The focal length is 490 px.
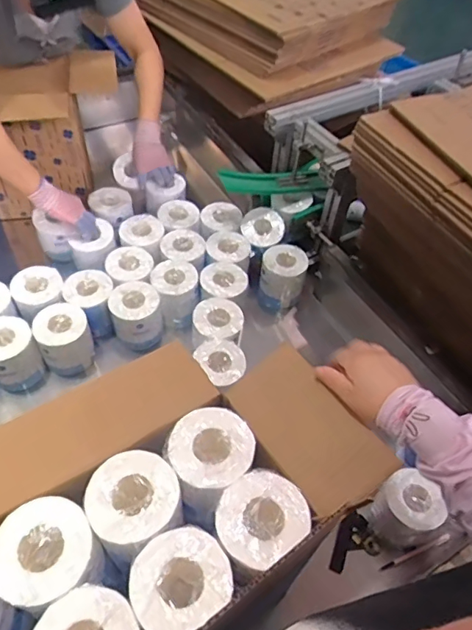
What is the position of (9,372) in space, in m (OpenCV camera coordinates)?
(-0.423, 0.106, 0.908)

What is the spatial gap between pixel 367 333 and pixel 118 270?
1.842 ft

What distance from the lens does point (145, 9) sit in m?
1.465

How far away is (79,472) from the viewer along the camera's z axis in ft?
1.878

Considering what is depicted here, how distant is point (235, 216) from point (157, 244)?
21.5 centimetres

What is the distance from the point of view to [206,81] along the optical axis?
1495 mm

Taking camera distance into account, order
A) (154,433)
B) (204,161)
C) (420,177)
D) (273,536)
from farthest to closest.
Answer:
(204,161)
(420,177)
(154,433)
(273,536)

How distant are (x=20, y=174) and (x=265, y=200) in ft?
1.939

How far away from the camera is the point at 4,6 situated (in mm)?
973

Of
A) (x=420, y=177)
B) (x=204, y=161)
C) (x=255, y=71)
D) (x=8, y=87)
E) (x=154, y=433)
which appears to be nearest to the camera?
(x=154, y=433)

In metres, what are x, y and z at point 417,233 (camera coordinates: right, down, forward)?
(0.320, -0.143, 0.856)

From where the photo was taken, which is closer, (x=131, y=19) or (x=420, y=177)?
(x=420, y=177)

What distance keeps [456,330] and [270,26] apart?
0.844 metres

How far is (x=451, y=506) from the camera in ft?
1.619

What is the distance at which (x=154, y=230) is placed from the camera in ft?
3.809

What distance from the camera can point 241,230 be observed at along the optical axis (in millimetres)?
1186

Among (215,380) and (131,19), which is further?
(131,19)

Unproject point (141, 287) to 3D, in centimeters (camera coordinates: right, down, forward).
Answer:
(-19.7, -5.8, 101.8)

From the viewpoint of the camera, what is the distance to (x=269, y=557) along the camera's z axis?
1.625 feet

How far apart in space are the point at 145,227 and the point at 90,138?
3.201ft

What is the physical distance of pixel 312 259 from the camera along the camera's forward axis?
1331 mm

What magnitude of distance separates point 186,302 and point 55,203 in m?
0.348

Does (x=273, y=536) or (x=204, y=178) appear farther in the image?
(x=204, y=178)
